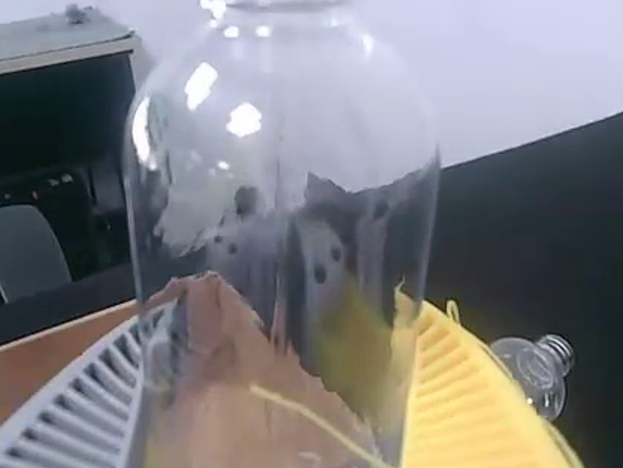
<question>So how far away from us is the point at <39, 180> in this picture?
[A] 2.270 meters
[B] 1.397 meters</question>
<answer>[B]</answer>
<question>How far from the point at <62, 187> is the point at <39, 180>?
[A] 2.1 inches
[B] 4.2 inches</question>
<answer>[A]</answer>
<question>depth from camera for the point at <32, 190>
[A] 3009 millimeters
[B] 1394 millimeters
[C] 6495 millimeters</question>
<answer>[B]</answer>
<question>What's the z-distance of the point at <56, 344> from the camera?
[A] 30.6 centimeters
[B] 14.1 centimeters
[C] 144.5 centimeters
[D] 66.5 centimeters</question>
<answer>[A]</answer>
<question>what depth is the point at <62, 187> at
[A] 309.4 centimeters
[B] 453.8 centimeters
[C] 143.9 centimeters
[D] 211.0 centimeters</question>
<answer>[C]</answer>
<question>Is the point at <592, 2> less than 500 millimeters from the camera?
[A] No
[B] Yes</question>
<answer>[A]</answer>
